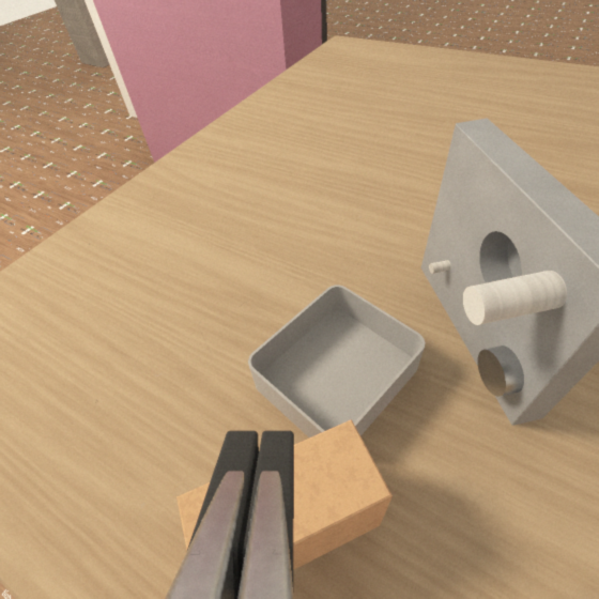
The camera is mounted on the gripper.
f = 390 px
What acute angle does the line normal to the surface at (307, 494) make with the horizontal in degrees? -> 90
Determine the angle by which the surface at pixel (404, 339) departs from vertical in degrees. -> 0
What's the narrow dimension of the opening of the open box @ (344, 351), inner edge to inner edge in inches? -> 3
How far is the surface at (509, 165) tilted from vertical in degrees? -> 90
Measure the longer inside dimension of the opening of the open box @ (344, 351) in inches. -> 4
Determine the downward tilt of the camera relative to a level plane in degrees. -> 50
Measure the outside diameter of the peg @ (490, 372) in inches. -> 1
